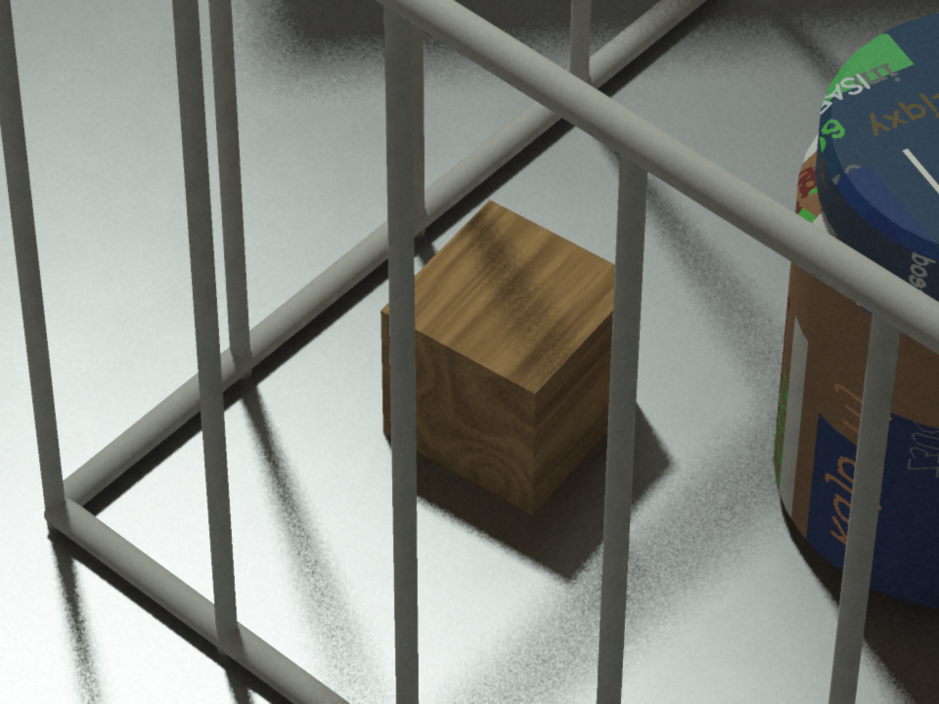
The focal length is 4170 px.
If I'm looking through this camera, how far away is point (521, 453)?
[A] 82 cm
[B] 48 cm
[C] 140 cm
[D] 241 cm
A
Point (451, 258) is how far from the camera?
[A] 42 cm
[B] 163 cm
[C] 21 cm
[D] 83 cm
D
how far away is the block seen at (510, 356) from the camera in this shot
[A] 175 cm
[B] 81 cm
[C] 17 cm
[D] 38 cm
B
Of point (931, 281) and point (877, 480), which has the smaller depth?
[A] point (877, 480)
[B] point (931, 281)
A
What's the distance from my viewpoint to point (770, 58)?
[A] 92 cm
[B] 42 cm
A
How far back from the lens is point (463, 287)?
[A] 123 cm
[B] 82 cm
B
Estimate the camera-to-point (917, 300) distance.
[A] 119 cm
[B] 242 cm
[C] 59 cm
C
